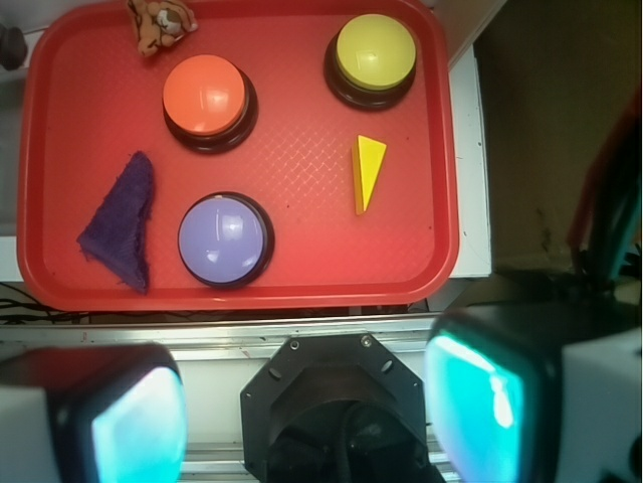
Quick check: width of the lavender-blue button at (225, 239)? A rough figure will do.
0.08 m
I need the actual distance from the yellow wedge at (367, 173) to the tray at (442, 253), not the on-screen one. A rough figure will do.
0.10 m
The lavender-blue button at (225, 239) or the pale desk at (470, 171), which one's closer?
The lavender-blue button
